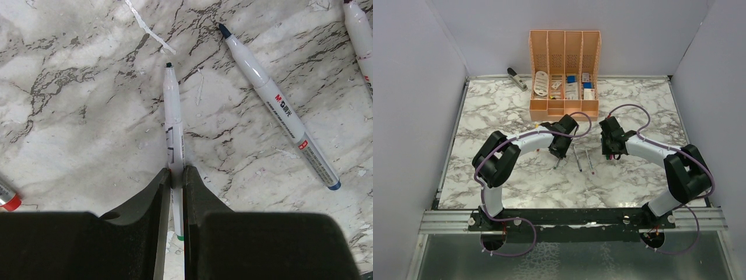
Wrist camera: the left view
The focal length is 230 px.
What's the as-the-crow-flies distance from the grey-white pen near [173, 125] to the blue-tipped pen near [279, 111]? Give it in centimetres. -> about 5.8 centimetres
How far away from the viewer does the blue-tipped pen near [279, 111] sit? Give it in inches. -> about 4.8 inches
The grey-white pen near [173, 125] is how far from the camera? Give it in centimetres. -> about 12.9 centimetres
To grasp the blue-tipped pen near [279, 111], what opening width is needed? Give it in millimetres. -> about 10 millimetres
